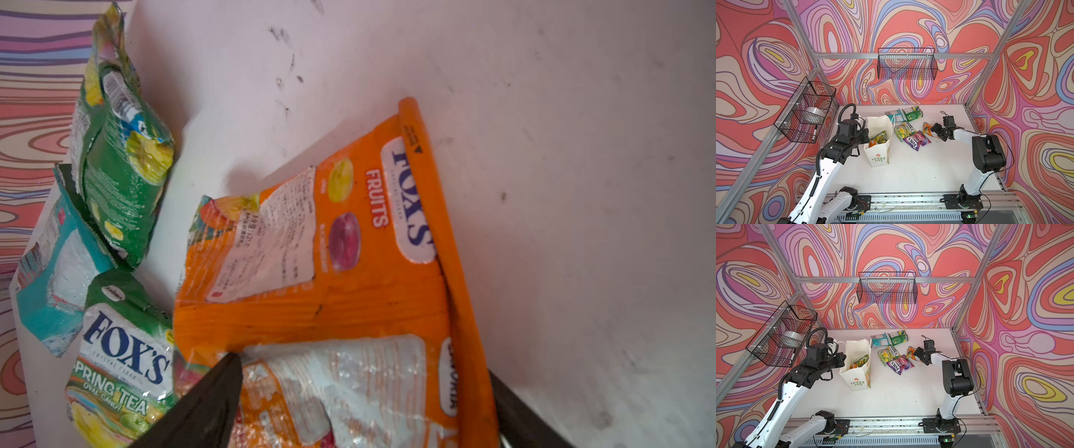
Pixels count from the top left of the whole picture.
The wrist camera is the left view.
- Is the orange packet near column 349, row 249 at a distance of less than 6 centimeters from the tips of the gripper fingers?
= yes
